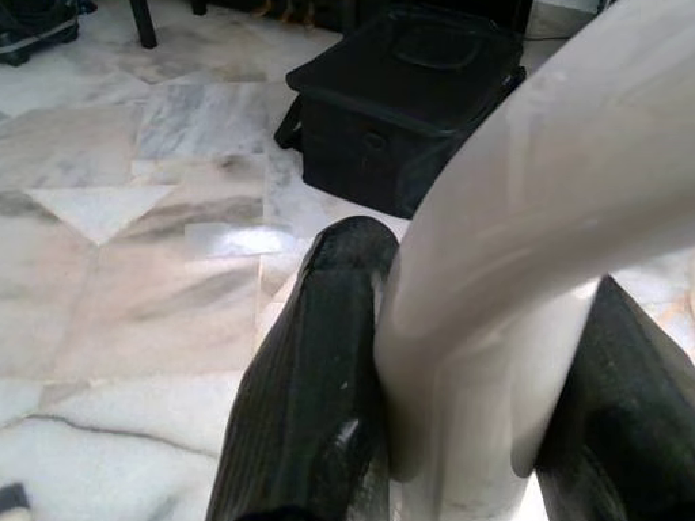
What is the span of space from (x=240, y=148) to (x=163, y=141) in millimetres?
174

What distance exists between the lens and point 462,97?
96.5 cm

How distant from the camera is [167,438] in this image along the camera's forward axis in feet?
2.599

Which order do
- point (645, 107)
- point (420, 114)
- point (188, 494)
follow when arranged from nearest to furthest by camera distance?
point (645, 107)
point (188, 494)
point (420, 114)

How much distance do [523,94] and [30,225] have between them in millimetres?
1164

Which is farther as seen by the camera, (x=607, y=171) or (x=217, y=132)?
(x=217, y=132)

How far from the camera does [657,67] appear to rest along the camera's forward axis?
60 millimetres

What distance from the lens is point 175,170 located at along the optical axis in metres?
1.178

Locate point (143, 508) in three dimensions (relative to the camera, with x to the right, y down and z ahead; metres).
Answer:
(-0.264, 0.321, 0.728)

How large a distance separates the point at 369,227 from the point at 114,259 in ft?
3.320

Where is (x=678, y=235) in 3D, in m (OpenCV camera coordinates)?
(0.038, -0.003, 0.060)

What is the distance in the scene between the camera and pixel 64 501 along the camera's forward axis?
736 millimetres

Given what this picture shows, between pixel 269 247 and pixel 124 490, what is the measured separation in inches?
18.21

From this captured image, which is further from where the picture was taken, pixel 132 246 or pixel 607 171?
pixel 132 246

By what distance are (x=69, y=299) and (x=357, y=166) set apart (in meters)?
0.555

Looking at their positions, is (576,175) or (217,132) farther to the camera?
(217,132)

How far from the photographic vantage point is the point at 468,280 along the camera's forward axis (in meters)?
0.064

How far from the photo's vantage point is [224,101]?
1360mm

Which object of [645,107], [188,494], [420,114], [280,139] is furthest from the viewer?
[280,139]

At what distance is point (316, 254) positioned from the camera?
0.258 feet

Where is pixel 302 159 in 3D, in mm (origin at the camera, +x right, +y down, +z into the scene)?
(-98, -227, 1212)

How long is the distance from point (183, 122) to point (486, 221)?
4.365 ft

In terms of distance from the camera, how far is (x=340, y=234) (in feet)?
0.277
